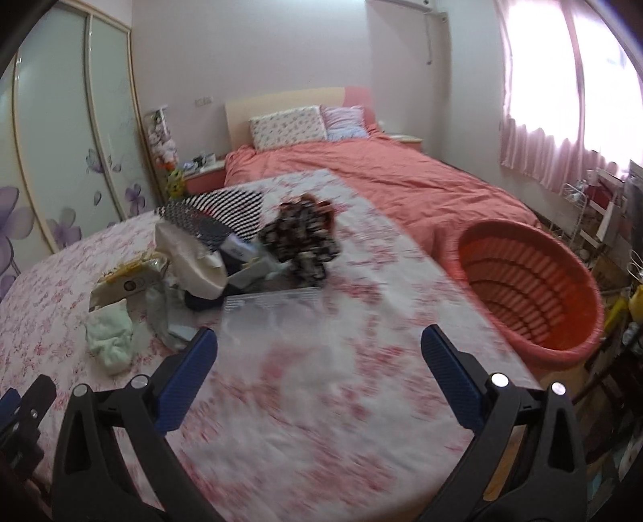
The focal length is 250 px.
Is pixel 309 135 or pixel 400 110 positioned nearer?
pixel 309 135

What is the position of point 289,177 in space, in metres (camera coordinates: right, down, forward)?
(-0.069, -0.192, 0.531)

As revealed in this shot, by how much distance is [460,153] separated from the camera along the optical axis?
2.569 metres

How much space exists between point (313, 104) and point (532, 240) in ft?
7.853

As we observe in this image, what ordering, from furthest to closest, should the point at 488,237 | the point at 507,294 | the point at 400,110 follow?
the point at 400,110 → the point at 507,294 → the point at 488,237

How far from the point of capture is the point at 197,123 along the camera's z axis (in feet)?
6.399

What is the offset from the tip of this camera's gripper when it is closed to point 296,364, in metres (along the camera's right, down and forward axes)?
(-0.019, 0.042, 0.049)

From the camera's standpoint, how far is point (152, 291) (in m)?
0.225

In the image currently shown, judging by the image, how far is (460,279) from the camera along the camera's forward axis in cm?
24.6

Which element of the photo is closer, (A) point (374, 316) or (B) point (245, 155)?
(A) point (374, 316)

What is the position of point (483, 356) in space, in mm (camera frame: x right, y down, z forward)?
(134, 77, 161)

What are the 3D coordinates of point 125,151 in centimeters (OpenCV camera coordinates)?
(-166.7, -94.8, 146.4)

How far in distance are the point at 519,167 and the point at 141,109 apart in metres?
3.879

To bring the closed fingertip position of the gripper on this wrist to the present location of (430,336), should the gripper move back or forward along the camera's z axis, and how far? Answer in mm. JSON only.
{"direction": "back", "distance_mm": 29}

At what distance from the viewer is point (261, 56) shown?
5.740ft

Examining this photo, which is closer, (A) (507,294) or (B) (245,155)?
(A) (507,294)

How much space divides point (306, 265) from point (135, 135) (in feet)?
8.400

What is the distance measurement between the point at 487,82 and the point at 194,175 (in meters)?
3.233

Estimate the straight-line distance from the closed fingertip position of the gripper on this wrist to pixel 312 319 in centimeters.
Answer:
8.6

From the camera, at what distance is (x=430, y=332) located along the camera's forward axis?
10.1 cm

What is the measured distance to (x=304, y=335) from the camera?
0.658 feet

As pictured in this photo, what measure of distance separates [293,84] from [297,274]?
2544mm

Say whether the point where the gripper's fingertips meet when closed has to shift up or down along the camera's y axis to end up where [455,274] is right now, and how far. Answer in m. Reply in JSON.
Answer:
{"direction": "up", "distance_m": 0.023}

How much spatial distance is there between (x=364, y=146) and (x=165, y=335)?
6.746ft

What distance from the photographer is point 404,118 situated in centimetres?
251.0

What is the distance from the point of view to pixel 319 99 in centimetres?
209.5

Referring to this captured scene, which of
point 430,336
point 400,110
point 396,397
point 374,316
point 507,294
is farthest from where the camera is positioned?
point 400,110
